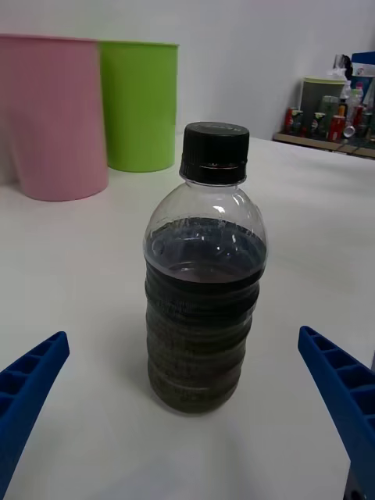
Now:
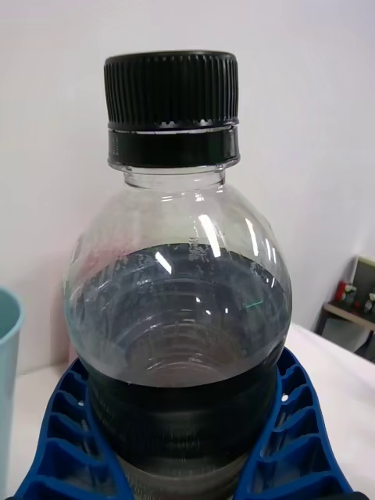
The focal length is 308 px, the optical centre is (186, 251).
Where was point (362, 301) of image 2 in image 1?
[308, 124]
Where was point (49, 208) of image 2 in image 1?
out of view
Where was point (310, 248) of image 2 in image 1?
[250, 61]
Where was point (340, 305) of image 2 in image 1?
[289, 132]
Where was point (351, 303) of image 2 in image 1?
[299, 128]
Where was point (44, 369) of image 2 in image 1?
out of view
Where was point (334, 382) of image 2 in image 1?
[276, 161]
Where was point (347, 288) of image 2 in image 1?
[294, 112]
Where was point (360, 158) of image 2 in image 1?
out of view
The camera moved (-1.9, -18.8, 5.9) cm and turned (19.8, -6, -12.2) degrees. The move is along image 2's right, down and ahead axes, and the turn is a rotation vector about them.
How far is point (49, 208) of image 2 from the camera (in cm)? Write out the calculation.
Match in image 1: out of view, so can't triangulate
Estimated depth ≈ 44.8 cm
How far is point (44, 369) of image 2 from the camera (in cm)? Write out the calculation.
Match in image 1: out of view, so can't triangulate
Estimated depth ≈ 53.2 cm
